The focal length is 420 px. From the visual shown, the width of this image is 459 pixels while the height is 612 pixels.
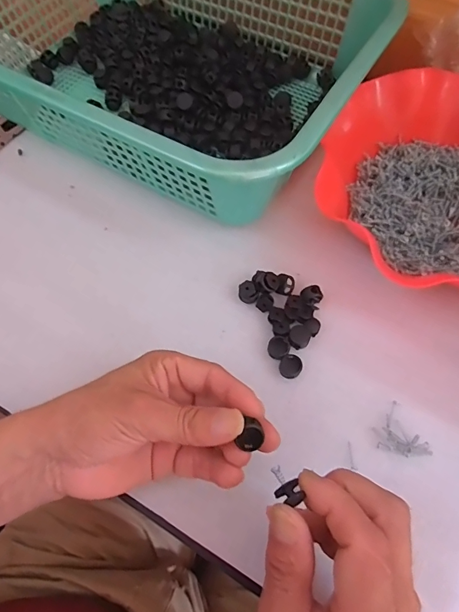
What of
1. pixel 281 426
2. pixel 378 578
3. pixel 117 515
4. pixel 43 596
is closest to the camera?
pixel 378 578

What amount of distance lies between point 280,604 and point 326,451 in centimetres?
11.9

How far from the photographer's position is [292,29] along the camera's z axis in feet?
1.491

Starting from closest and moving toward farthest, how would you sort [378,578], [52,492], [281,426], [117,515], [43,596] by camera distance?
[378,578] → [52,492] → [281,426] → [43,596] → [117,515]

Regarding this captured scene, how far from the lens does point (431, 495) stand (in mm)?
284

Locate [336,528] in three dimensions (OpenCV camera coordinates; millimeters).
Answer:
(48, 100, 186)

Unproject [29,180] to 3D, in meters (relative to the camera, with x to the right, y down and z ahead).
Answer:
(-0.193, -0.121, 0.402)

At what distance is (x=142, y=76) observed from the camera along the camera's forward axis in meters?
0.444

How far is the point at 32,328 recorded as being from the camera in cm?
36.4

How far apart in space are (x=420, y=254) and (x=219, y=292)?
16.8 centimetres

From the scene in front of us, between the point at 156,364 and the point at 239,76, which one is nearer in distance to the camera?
the point at 156,364

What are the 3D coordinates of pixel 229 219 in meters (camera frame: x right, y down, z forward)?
(0.000, -0.075, 0.361)

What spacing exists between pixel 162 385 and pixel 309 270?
0.583 feet

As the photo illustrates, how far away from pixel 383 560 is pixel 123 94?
0.453 meters

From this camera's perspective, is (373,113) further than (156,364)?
Yes

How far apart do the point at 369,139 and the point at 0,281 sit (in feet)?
1.208

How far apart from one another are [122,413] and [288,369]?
13.5 cm

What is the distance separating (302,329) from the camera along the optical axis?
32.6 centimetres

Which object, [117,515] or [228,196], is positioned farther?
[117,515]

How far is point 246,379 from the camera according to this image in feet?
1.060

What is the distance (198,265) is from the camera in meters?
0.362

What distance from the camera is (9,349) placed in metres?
0.359

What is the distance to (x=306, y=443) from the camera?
0.978ft
